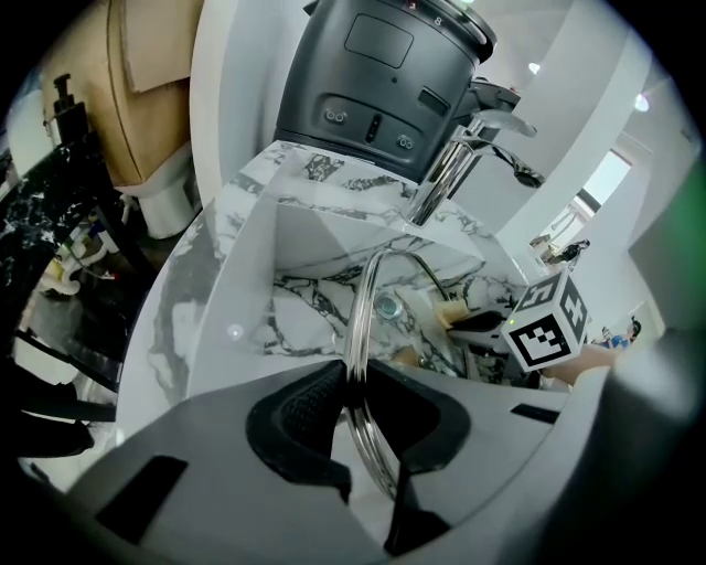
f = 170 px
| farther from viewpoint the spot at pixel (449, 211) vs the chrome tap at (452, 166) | The spot at pixel (449, 211). |
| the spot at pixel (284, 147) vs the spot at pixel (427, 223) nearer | The spot at pixel (284, 147). |
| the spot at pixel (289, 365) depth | 19.0 centimetres. |
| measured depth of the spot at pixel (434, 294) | 36.2 centimetres. |
